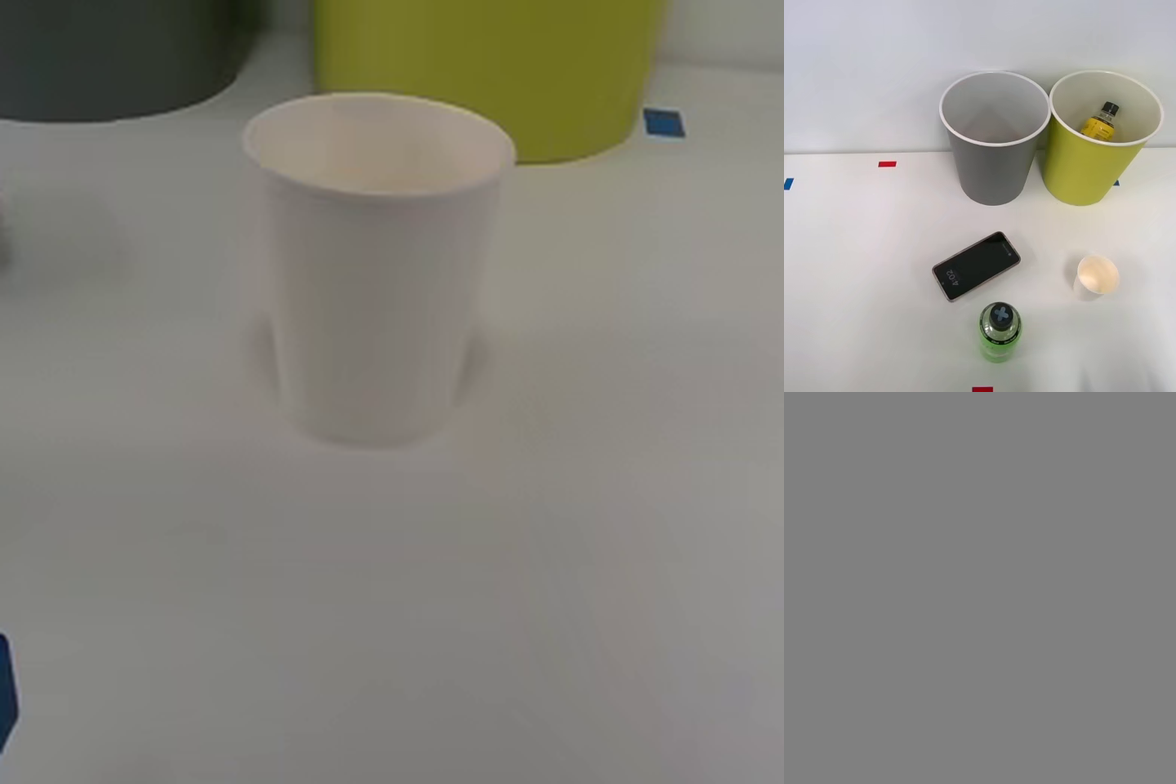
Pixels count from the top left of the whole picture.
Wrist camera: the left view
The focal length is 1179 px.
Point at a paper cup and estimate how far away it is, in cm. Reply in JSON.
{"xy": [372, 262], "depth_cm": 29.1}
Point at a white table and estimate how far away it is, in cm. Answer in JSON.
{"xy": [633, 701], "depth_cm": 25.8}
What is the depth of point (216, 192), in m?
0.474
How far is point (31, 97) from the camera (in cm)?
52.1
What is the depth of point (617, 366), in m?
0.381
